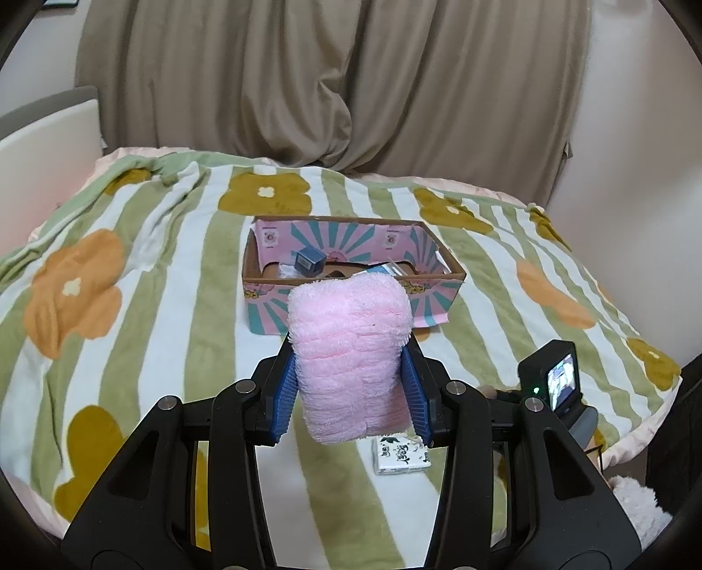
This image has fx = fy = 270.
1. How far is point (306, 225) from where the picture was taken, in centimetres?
~47.9 centimetres
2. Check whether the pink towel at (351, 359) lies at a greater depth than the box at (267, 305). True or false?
false
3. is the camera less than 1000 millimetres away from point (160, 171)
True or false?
true
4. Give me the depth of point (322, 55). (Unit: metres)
~0.695 metres
